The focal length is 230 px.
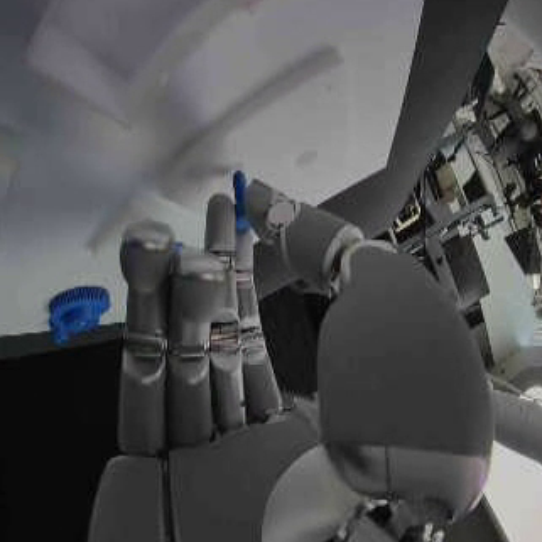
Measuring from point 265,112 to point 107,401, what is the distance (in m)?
0.713

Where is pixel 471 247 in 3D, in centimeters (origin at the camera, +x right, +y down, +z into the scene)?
(132.0, -14.8, 112.9)

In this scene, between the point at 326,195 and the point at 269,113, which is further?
the point at 326,195

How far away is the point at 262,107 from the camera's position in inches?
3.98

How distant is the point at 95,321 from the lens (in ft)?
0.590

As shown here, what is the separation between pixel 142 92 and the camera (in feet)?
0.238

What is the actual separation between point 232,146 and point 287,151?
4.3 centimetres

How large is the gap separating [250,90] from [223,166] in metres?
0.043

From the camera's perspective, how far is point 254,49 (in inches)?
3.04

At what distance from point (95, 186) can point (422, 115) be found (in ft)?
0.819

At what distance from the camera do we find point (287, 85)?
0.317ft

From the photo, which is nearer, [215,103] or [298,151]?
[215,103]

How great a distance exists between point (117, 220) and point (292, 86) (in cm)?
12.1

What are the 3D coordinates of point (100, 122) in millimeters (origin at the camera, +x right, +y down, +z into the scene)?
(-71, -50, 72)

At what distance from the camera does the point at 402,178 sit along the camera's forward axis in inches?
11.22

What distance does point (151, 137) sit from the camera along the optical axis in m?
0.093

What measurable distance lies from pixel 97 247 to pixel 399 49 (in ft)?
0.708

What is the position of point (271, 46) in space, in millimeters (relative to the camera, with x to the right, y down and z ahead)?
(-1, -76, 78)

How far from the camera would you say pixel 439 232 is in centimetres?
102.7

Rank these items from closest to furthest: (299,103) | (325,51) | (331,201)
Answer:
(325,51) → (299,103) → (331,201)

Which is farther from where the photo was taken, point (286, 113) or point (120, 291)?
point (120, 291)

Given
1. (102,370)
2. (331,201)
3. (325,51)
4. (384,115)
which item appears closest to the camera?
(325,51)

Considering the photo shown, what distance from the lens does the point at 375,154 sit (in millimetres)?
195
